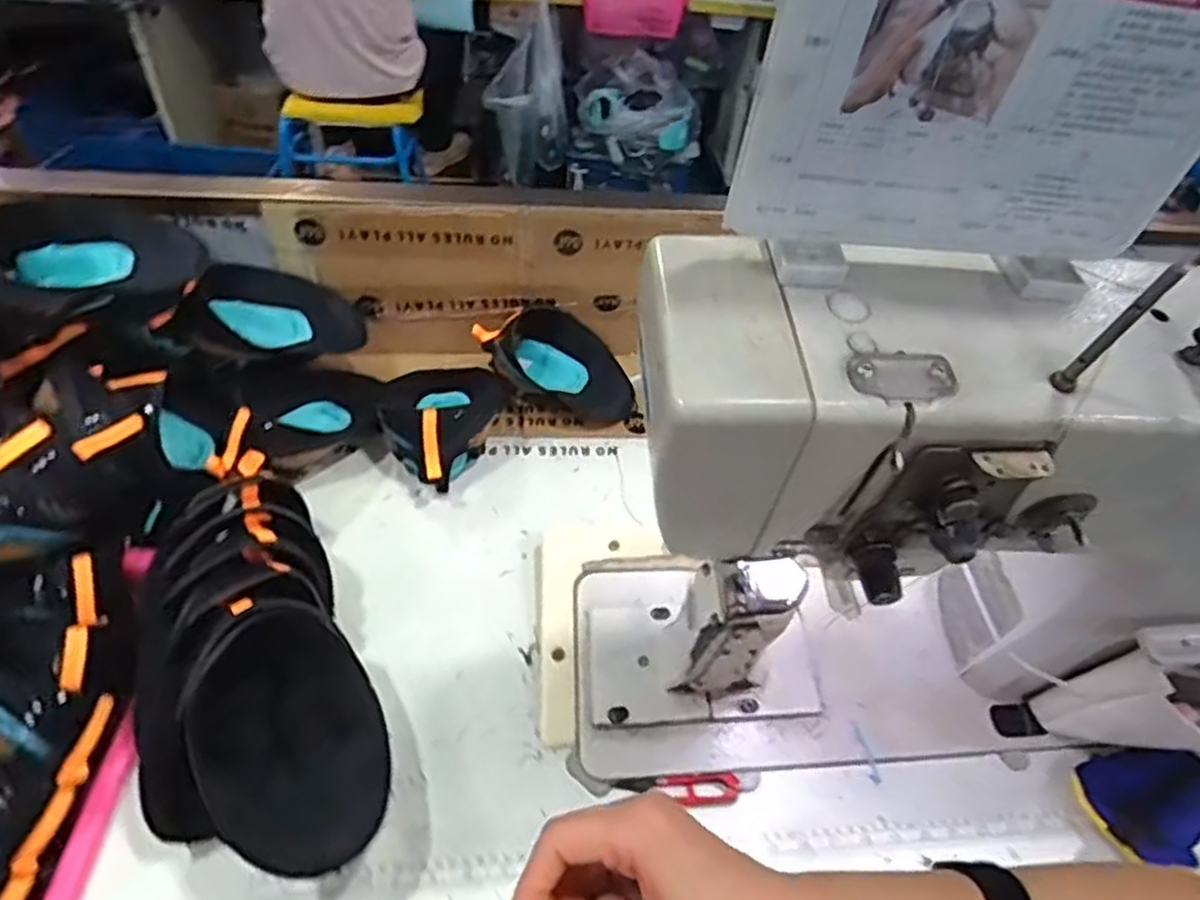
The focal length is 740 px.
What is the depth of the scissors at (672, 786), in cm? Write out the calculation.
Edges: (610, 787), (741, 778)
Real span parallel to the image plane: about 10.6 cm
Span in pixels = sqrt((741 - 610)^2 + (787 - 778)^2) = 131 px
Depth = focal length * real span / span in pixels = 740 * 10.6 / 131 = 59.9 cm
